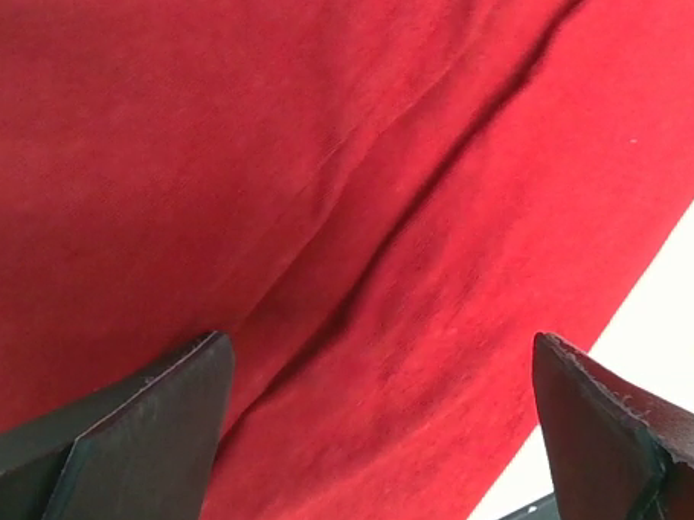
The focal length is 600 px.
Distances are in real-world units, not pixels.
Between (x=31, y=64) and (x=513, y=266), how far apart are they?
0.481 ft

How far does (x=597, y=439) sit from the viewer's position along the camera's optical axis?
95mm

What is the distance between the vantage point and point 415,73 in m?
0.154

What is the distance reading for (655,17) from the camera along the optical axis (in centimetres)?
18.4

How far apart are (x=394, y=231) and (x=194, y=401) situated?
7.5 centimetres

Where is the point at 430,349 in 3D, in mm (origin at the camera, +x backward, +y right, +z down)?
(-196, 28, 30)

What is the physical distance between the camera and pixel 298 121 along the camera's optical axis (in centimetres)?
14.3

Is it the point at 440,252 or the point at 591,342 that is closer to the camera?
the point at 440,252

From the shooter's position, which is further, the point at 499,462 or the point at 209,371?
the point at 499,462

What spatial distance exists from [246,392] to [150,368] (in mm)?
53

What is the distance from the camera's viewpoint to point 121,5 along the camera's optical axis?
0.393 ft

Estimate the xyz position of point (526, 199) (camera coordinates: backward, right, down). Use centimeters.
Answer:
(-18.9, 5.9, -2.0)

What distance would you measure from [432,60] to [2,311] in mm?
117

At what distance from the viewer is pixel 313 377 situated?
0.176 meters

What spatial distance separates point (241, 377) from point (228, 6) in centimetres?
9.4

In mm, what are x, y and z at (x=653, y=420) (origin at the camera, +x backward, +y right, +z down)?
(-84, 46, 24)

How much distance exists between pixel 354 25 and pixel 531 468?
205 mm

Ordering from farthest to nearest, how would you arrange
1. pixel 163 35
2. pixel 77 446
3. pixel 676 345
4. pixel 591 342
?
pixel 676 345
pixel 591 342
pixel 163 35
pixel 77 446

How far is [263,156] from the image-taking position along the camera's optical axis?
0.142 m

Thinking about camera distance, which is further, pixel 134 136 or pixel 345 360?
pixel 345 360

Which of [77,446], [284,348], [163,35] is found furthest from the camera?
[284,348]

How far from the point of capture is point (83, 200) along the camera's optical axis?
0.430 ft

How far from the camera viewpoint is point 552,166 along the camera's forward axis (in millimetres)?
189
